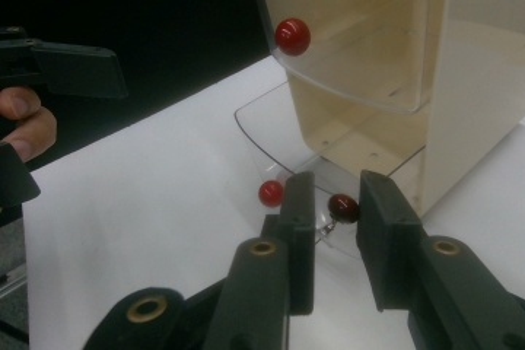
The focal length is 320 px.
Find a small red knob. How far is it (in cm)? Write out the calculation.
Pixel: (292, 35)
Opposite edges: (276, 36), (309, 36)
Size in pixels = 309 - 276 = 33 px
True size ≈ 1.6 cm
Distance from the camera = focal length * true size / size in pixels = 320 * 1.6 / 33 = 15.5 cm
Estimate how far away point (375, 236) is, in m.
0.079
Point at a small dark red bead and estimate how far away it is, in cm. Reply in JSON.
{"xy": [344, 210], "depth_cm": 8.7}
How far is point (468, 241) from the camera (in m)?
0.209
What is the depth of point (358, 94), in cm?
15.8
